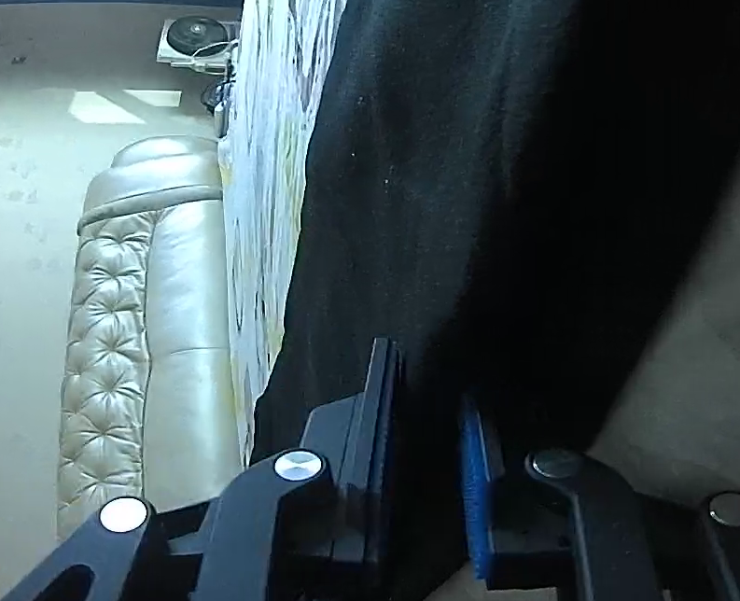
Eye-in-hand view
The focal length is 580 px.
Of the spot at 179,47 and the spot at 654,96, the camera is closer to the spot at 654,96.
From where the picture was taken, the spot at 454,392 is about 4 in away.
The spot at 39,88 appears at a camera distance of 110 in.
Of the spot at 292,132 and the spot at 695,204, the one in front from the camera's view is the spot at 695,204.
